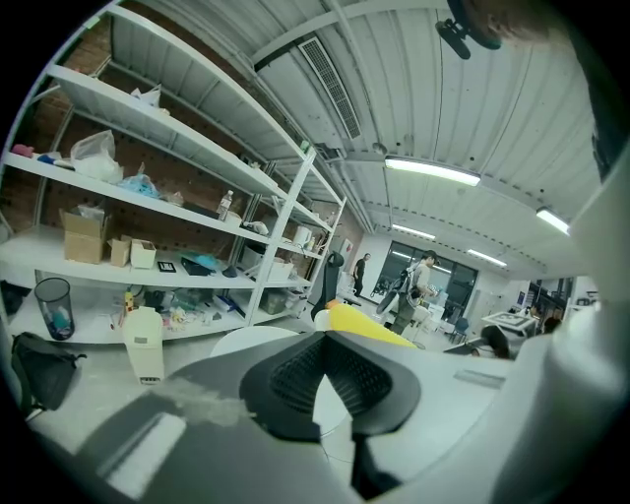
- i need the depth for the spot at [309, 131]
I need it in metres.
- It's about 1.649m away.
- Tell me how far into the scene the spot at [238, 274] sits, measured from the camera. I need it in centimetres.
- Close to 126.4cm.
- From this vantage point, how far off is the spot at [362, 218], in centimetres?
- 418.5cm, roughly.
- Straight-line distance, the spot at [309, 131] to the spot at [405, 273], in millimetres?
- Somewhere around 2380mm.
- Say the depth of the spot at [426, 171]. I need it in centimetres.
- About 143.9cm from the camera.
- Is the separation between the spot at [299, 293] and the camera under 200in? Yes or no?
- yes
